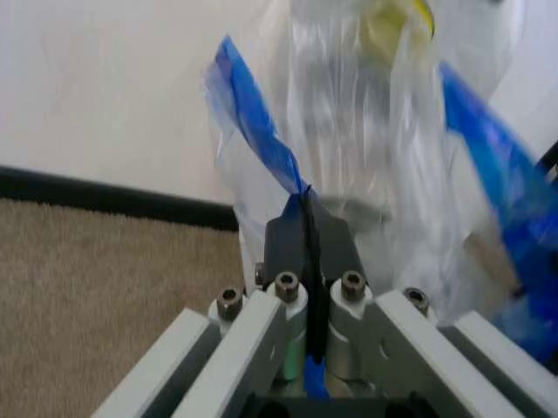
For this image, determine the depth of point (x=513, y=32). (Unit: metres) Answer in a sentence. Point (x=513, y=32) sits 0.363 m from the camera.
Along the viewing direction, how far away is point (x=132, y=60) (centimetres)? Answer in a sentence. Relative to the camera, point (x=132, y=60) sits at a depth of 37.0 cm.
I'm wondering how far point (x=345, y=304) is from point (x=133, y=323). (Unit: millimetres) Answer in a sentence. The segment joining point (x=133, y=323) and point (x=345, y=304) has a length of 431 mm.
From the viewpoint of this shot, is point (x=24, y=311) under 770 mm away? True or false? true
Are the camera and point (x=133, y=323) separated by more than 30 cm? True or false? true
